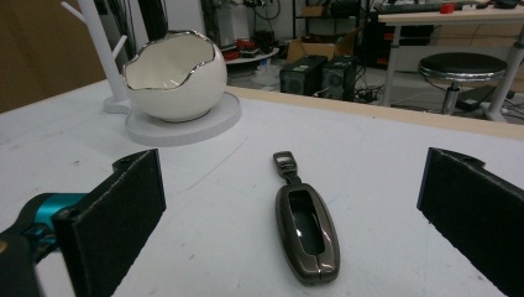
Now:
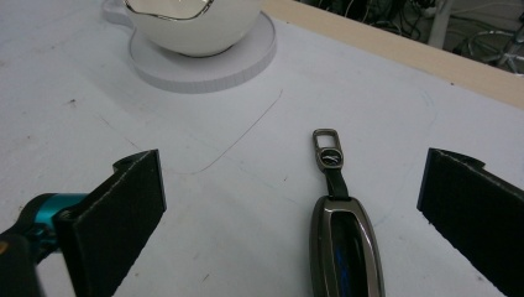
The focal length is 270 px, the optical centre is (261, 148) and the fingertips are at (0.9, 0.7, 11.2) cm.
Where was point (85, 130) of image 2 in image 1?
[87, 178]
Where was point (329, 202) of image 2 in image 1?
[287, 187]
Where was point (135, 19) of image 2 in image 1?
[133, 97]
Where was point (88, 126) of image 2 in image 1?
[89, 175]
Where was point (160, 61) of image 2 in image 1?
[151, 127]
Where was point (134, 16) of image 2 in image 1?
[132, 94]
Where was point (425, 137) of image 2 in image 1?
[358, 148]
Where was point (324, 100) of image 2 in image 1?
[280, 137]
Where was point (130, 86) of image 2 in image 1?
[125, 147]
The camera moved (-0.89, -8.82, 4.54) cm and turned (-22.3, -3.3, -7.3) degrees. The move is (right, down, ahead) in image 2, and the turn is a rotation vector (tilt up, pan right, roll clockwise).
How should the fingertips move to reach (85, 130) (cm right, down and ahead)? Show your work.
Match in image 1: (87, 178)
Lens distortion: small
Corrected for the turn = (87, 178) rotated by (22.3, 3.3, 7.3) degrees = (105, 50)
Shift in y = 50 − 130 = -80 px
Pixels from centre = 50 − 148 = -98 px
Depth = (focal length × move down − pixels from centre × move ahead) / shift = (270 × (-8.82) − (-98) × 4.54) / (-80) = (-2381.4 − (-444.92)) / (-80) = -1936.48 / (-80) = 24.2 cm
Right of the camera = (x − centre x) × depth / focal length = (85 − 261) × 24.2 / 270 = -15.8 cm
Down from the camera = (y − centre y) × depth / focal length = (130 − 148) × 24.2 / 270 = -1.6 cm
Offset = (right, down, depth) − fingertips = (-15.8, -1.6, 24.2) − (0.9, 0.7, 11.2) = (-16.7, -2.3, 13.0) cm
Would closing now pinch that exact spot? no
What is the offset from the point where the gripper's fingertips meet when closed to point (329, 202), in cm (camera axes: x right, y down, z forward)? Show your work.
Match in image 1: (287, 187)
Lens distortion: small
Corrected for the turn = (287, 187) rotated by (22.3, 3.3, 7.3) degrees = (305, 85)
Shift in y = 85 − 202 = -117 px
Pixels from centre = 85 − 148 = -63 px
Depth = (focal length × move down − pixels from centre × move ahead) / shift = (270 × (-8.82) − (-63) × 4.54) / (-117) = (-2381.4 − (-286.02)) / (-117) = -2095.38 / (-117) = 17.9 cm
Right of the camera = (x − centre x) × depth / focal length = (329 − 261) × 17.9 / 270 = 4.5 cm
Down from the camera = (y − centre y) × depth / focal length = (202 − 148) × 17.9 / 270 = 3.6 cm
Offset = (right, down, depth) − fingertips = (4.5, 3.6, 17.9) − (0.9, 0.7, 11.2) = (3.6, 2.9, 6.7) cm
Would closing now pinch that exact spot? no
